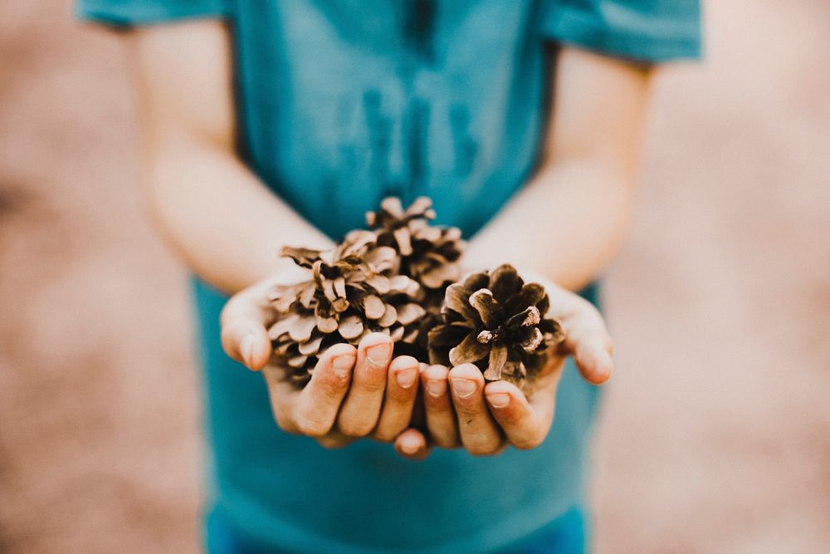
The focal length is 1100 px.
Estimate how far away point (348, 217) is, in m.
0.44
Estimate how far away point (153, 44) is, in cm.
42.9
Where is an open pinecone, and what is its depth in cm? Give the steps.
Position in the image: (343, 301)
Edges: (271, 337), (404, 276)
Apparent size = √((404 - 271)² + (337 - 276)²) = 146 px
True size ≈ 5.0 cm
Distance from the camera = focal length · true size / apparent size = 1100 · 5.0 / 146 = 37.7 cm
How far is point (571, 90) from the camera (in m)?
0.44
